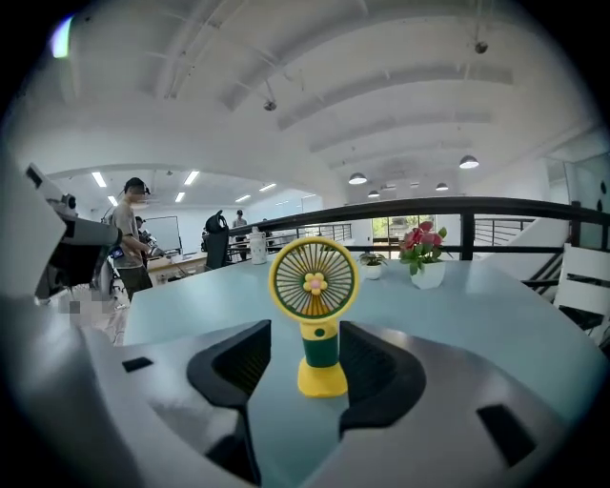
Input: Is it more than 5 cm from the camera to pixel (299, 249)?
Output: yes
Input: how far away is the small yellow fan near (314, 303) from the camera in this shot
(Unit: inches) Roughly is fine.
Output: roughly 5 in
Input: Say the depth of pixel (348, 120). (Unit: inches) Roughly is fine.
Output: roughly 117 in
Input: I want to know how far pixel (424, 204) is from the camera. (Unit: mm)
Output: roughly 528 mm
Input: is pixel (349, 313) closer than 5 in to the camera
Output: no
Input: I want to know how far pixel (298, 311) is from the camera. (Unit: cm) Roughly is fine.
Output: roughly 12 cm
